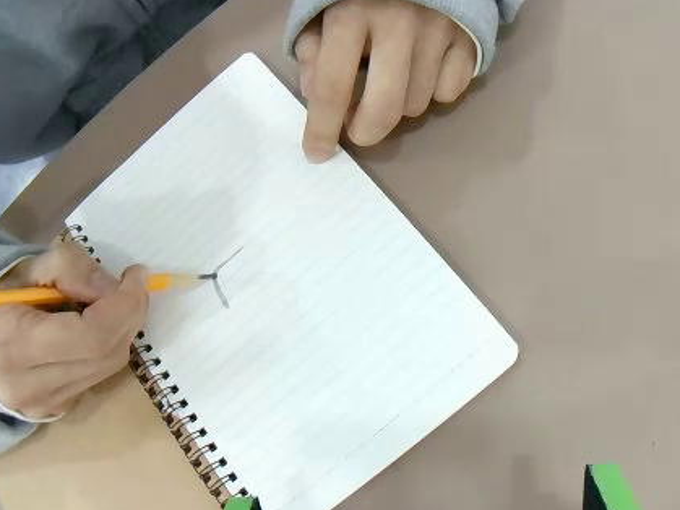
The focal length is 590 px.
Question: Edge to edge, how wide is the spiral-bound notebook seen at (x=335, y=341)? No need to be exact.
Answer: 144 mm

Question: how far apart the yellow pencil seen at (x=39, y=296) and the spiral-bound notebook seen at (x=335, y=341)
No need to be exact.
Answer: 128 mm

